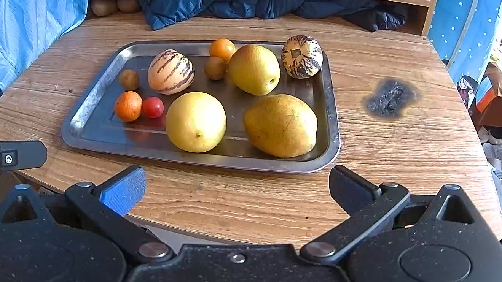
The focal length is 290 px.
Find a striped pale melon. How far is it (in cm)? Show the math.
Position in the image: (170, 71)
Opposite edges: (158, 92), (182, 54)
Span in the image = √((182 − 158)² + (92 − 54)²) = 45 px
Actual span ≈ 5.0 cm
Depth = focal length × actual span / span in the image = 290 × 5.0 / 45 = 32.2 cm
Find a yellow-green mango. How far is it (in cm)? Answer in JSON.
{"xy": [280, 126], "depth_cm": 23.2}
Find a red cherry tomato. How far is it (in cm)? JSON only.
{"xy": [153, 107], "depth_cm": 30.0}
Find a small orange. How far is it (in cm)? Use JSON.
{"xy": [128, 106], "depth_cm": 29.2}
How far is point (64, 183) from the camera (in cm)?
24.7
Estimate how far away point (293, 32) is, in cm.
42.7
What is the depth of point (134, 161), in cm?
26.6
